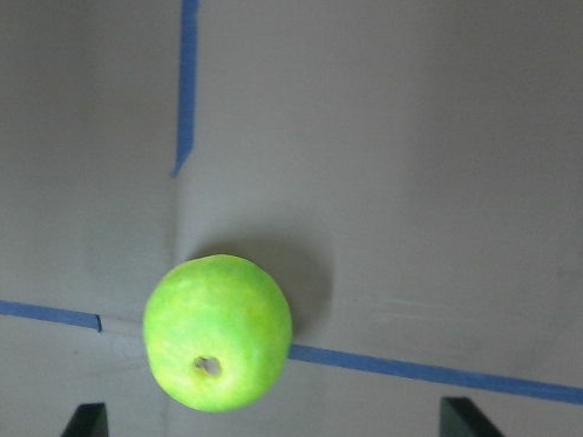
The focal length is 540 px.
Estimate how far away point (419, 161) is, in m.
0.285
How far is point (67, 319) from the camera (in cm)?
35.6
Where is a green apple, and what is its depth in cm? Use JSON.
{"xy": [218, 325], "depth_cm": 27.5}
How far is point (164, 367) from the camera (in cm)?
28.2
